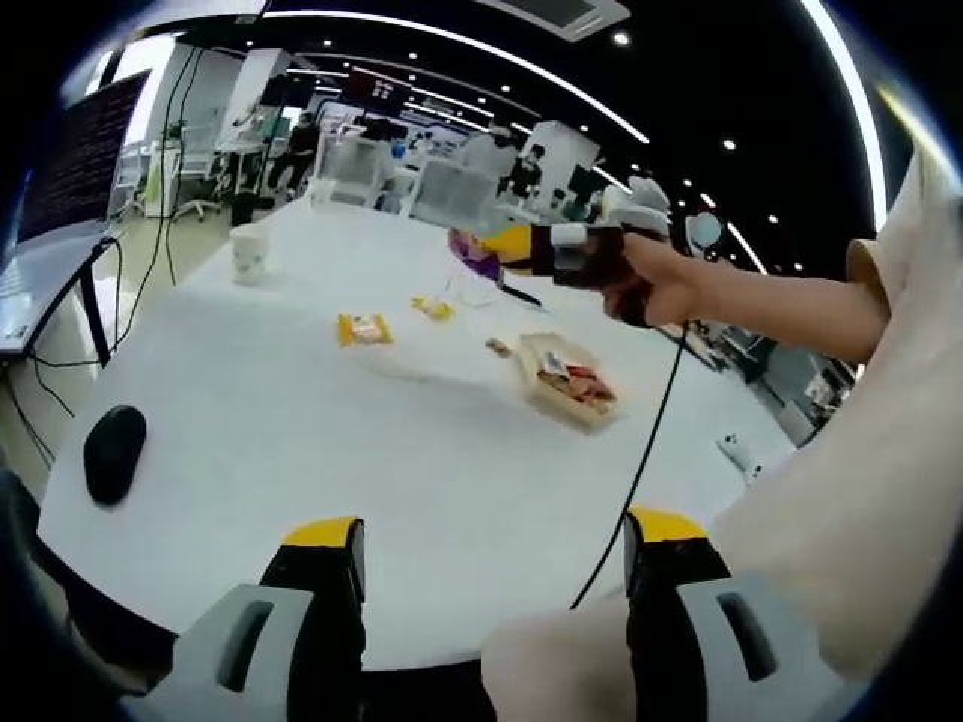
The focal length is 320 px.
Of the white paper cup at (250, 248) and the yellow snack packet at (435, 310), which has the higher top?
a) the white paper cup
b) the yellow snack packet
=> a
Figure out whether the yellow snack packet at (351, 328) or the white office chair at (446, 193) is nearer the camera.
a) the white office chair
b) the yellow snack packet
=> b
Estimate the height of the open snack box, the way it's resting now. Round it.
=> 3 cm.
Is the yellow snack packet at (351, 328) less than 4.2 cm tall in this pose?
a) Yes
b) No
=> a
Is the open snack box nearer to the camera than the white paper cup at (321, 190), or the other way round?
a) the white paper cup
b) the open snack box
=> b
